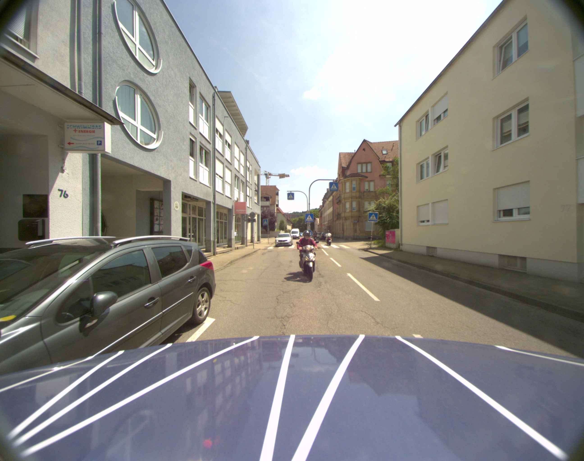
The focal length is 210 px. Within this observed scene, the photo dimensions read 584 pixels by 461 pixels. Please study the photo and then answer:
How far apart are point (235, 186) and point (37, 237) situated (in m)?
14.4

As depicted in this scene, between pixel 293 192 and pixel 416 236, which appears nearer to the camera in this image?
pixel 416 236

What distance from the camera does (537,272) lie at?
21.4 feet

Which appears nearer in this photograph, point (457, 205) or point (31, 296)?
point (31, 296)

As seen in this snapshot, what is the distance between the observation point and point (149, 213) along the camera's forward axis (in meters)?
9.67

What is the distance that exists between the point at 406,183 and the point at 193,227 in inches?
607

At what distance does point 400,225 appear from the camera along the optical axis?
15.5m

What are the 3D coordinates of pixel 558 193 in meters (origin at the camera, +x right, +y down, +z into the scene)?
(7.68, -1.12, 5.93)

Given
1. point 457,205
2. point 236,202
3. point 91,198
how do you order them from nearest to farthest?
point 91,198
point 457,205
point 236,202

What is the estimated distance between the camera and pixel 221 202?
1428cm

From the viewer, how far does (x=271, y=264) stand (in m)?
10.6

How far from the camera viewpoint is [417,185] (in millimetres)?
13264

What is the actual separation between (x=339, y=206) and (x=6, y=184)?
42.5 meters

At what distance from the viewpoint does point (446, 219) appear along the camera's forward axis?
35.3 ft

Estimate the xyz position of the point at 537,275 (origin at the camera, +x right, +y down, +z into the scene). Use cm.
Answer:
(776, 136, 651)

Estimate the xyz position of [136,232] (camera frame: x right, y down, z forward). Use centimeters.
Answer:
(-688, 0, 902)

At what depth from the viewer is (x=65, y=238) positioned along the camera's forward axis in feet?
15.5

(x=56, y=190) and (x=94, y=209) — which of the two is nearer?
(x=56, y=190)

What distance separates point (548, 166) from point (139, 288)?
1052 cm

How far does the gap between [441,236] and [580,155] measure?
592 centimetres

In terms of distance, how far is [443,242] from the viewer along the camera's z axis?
10.8 meters

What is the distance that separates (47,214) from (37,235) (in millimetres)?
495

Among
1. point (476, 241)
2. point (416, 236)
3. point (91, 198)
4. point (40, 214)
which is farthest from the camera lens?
point (416, 236)
